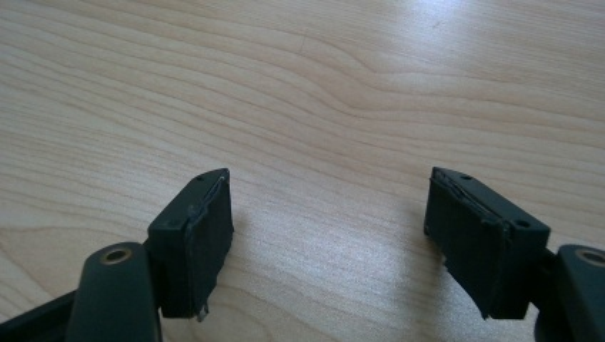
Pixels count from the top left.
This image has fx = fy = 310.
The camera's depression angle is 61°.
